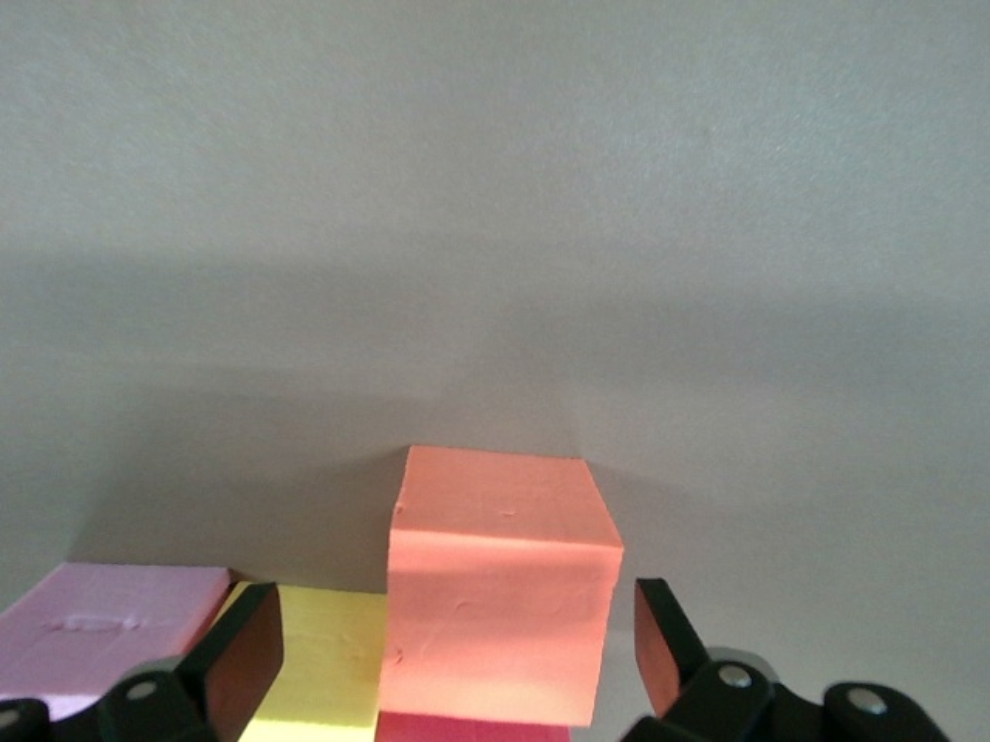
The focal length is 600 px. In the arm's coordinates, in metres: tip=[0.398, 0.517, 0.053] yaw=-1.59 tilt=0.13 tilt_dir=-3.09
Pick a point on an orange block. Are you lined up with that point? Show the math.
Orange block: pixel (500, 582)
Spot straight below the gripper: (459, 591)
Error right in the picture ≈ 0.011 m
Error up in the picture ≈ 0.008 m
Picture right, in the arm's axes = (cos(yaw), sin(yaw)) = (cos(-1.59), sin(-1.59)) = (-0.019, -1.000)
Picture up, in the arm's axes = (-sin(yaw), cos(yaw)) = (1.000, -0.019)
Move = error right × picture right + error up × picture up = 0.011 × (-0.019, -1.000) + 0.008 × (1.000, -0.019) = (0.008, -0.011) m
New position = tip + move = (0.398, 0.517) + (0.008, -0.011) = (0.406, 0.506) m
Distance to move = √(0.008² + (-0.011)²) = 0.014 m
Lined up (within 0.02 m)? 0.014 < 0.02, so yes
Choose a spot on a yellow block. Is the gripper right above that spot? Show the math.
Yellow block: pixel (317, 656)
Spot straight below the gripper: (459, 591)
Error right in the picture ≈ -0.046 m
Error up in the picture ≈ -0.035 m
Picture right, in the arm's axes = (cos(yaw), sin(yaw)) = (cos(-1.59), sin(-1.59)) = (-0.019, -1.000)
Picture up, in the arm's axes = (-sin(yaw), cos(yaw)) = (1.000, -0.019)
Move = error right × picture right + error up × picture up = -0.046 × (-0.019, -1.000) + (-0.035) × (1.000, -0.019) = (-0.034, 0.047) m
New position = tip + move = (0.398, 0.517) + (-0.034, 0.047) = (0.364, 0.564) m
Distance to move = √((-0.034)² + 0.047²) = 0.058 m
Lined up (within 0.02 m)? 0.058 ≥ 0.02, so no
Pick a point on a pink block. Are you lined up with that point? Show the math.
Pink block: pixel (116, 620)
Spot straight below the gripper: (459, 591)
Error right in the picture ≈ -0.113 m
Error up in the picture ≈ -0.025 m
Picture right, in the arm's axes = (cos(yaw), sin(yaw)) = (cos(-1.59), sin(-1.59)) = (-0.019, -1.000)
Picture up, in the arm's axes = (-sin(yaw), cos(yaw)) = (1.000, -0.019)
Move = error right × picture right + error up × picture up = -0.113 × (-0.019, -1.000) + (-0.025) × (1.000, -0.019) = (-0.023, 0.113) m
New position = tip + move = (0.398, 0.517) + (-0.023, 0.113) = (0.375, 0.630) m
Distance to move = √((-0.023)² + 0.113²) = 0.115 m
Lined up (within 0.02 m)? 0.115 ≥ 0.02, so no
